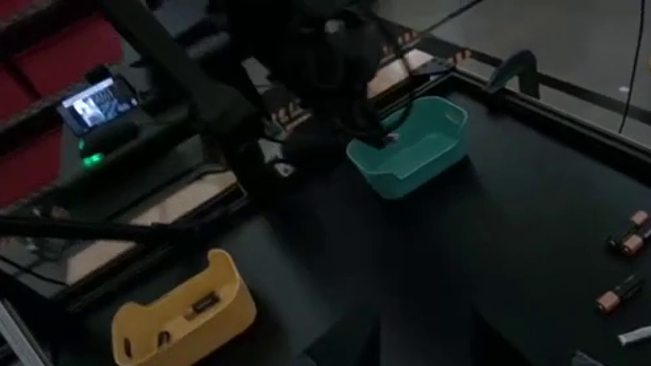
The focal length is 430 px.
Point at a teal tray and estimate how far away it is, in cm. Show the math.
Location: (432, 140)
Edges: (364, 177), (466, 112)
Apparent size = sqrt((466 - 364)^2 + (177 - 112)^2) = 121 px
Real size: about 16.1 cm
Distance from the camera = focal length * real size / apparent size = 430 * 16.1 / 121 = 57.2 cm
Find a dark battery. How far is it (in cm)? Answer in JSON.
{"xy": [650, 229], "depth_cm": 41.5}
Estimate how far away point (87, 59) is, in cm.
206.0
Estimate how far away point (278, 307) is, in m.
0.52
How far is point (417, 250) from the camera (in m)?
0.51
